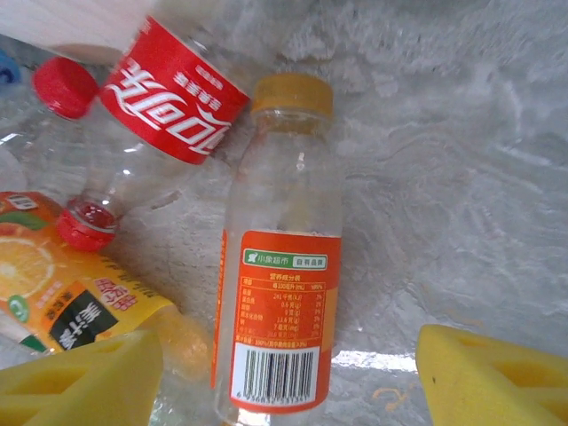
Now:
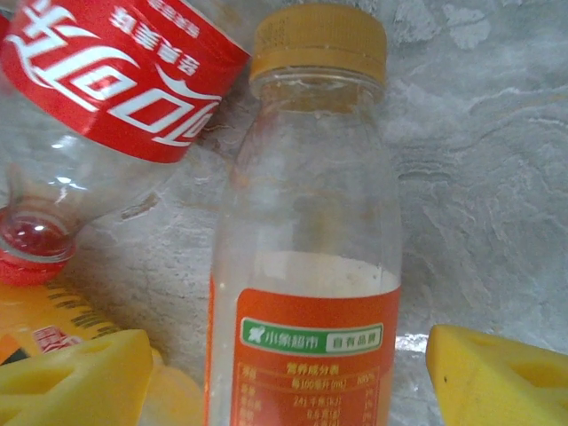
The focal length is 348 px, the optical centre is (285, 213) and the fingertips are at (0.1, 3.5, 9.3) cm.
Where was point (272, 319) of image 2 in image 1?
[262, 248]
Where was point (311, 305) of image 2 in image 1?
[285, 239]
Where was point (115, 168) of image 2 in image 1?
[163, 165]
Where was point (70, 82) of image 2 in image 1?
[146, 112]
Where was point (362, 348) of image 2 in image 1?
[314, 267]
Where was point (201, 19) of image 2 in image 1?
[224, 79]
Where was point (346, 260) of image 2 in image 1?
[307, 218]
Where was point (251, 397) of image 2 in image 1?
[248, 296]
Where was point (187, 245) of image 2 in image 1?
[200, 227]
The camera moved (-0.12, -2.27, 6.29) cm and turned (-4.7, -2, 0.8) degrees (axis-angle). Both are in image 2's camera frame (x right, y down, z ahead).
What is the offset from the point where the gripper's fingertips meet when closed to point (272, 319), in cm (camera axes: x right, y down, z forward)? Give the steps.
In image 1: (262, 248)
Lens distortion: small
With the camera's turn undone = (262, 248) rotated by (4.7, 2, -0.8) degrees = (275, 220)
Shift in y = 220 − 319 = -99 px
Pixels from centre = 220 − 213 = 7 px
Depth = (focal length × move down − pixels from centre × move ahead) ÷ shift = (348 × (-2.27) − 7 × 6.29) ÷ (-99) = (-789.96 − 44.03) ÷ (-99) = -833.99 ÷ (-99) = 8.4 cm
Right of the camera = (x − centre x) × depth ÷ focal length = (272 − 285) × 8.4 ÷ 348 = -0.3 cm
Down from the camera = (y − centre y) × depth ÷ focal length = (319 − 213) × 8.4 ÷ 348 = 2.6 cm
Offset = (right, down, depth) − fingertips = (-0.3, 2.6, 8.4) − (0.1, 3.5, 9.3) = (-0.4, -0.9, -0.9) cm
Between the fingers? maybe
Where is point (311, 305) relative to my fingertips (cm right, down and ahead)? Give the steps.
In image 1: (285, 239)
Lens distortion: small
With the camera's turn undone = (285, 239) rotated by (4.7, 2, -0.8) degrees = (297, 210)
Shift in y = 210 − 305 = -95 px
Pixels from centre = 210 − 213 = -3 px
Depth = (focal length × move down − pixels from centre × move ahead) ÷ shift = (348 × (-2.27) − (-3) × 6.29) ÷ (-95) = (-789.96 − (-18.87)) ÷ (-95) = -771.09 ÷ (-95) = 8.1 cm
Right of the camera = (x − centre x) × depth ÷ focal length = (311 − 285) × 8.1 ÷ 348 = 0.6 cm
Down from the camera = (y − centre y) × depth ÷ focal length = (305 − 213) × 8.1 ÷ 348 = 2.1 cm
Offset = (right, down, depth) − fingertips = (0.6, 2.1, 8.1) − (0.1, 3.5, 9.3) = (0.5, -1.4, -1.2) cm
Between the fingers? maybe
